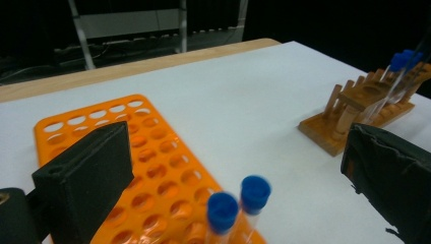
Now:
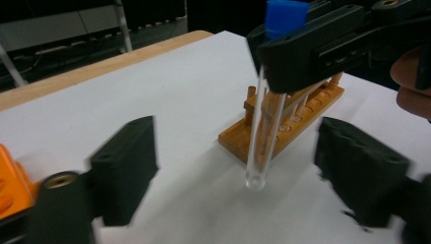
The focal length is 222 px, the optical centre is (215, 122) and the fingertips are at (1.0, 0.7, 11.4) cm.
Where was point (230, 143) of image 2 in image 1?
[310, 130]
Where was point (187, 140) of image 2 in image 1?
[270, 123]
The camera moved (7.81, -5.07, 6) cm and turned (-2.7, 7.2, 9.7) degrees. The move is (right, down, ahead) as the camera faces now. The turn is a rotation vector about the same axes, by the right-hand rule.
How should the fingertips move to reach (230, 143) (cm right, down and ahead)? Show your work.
Same point in image 1: (310, 130)
Lens distortion: small
Without the rotation = (310, 130) rotated by (2.7, -7.2, -9.7) degrees = (278, 106)
Disparity in x = 278 - 230 = 48 px
Pixels from centre = 278 - 215 = 63 px
Depth = (focal length × move right - pixels from centre × move ahead) / disparity = (222 × 7.81 - 63 × 6) / 48 = (1733.82 - 378) / 48 = 1355.82 / 48 = 28.2 cm
Right of the camera = (x - centre x) × depth / focal length = (230 - 215) × 28.2 / 222 = 1.9 cm
Down from the camera = (y - centre y) × depth / focal length = (143 - 122) × 28.2 / 222 = 2.7 cm
From the fingertips = (right, down, depth) - fingertips = (1.9, 2.7, 28.2) - (1.0, 0.7, 11.4) = (0.9, 2.0, 16.8) cm
If I closed now, would that point be between the fingertips? no
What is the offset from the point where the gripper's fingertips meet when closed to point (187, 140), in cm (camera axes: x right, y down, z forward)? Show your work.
Same point in image 1: (270, 123)
Lens distortion: small
Without the rotation = (270, 123) rotated by (2.7, -7.2, -9.7) degrees = (240, 106)
Disparity in x = 240 - 187 = 53 px
Pixels from centre = 240 - 215 = 25 px
Depth = (focal length × move right - pixels from centre × move ahead) / disparity = (222 × 7.81 - 25 × 6) / 53 = (1733.82 - 150) / 53 = 1583.82 / 53 = 29.9 cm
Right of the camera = (x - centre x) × depth / focal length = (187 - 215) × 29.9 / 222 = -3.8 cm
Down from the camera = (y - centre y) × depth / focal length = (140 - 122) × 29.9 / 222 = 2.4 cm
From the fingertips = (right, down, depth) - fingertips = (-3.8, 2.4, 29.9) - (1.0, 0.7, 11.4) = (-4.8, 1.7, 18.5) cm
If I closed now, would that point be between the fingertips? no
